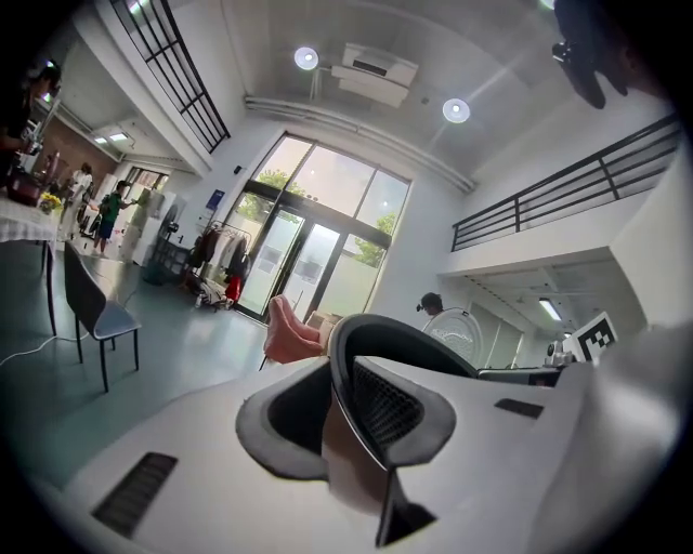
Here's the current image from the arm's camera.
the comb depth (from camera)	Not in view.
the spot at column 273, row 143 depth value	3.09 m.
